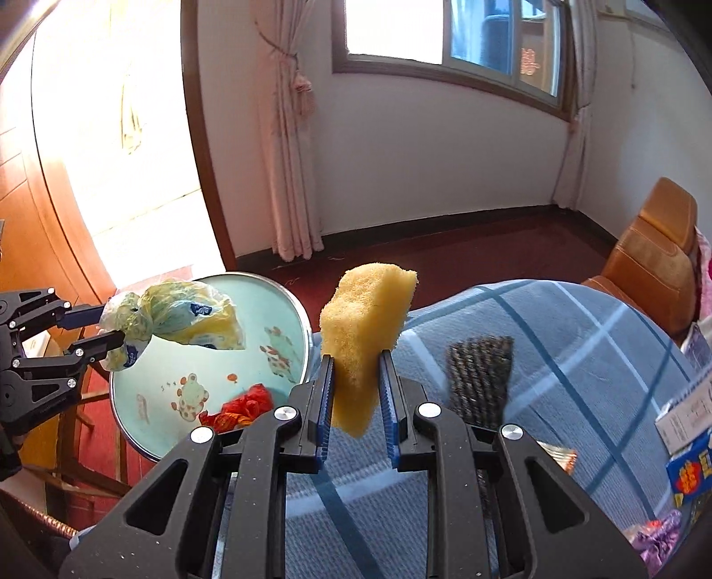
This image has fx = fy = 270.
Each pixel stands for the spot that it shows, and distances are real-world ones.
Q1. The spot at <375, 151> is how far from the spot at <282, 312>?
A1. 105.0 centimetres.

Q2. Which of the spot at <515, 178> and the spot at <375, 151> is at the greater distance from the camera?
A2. The spot at <515, 178>.

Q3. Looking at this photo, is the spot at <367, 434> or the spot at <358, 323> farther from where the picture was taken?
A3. The spot at <367, 434>.

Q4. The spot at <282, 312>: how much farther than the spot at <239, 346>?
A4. 8.4 centimetres.

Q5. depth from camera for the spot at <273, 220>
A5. 106.5 centimetres.

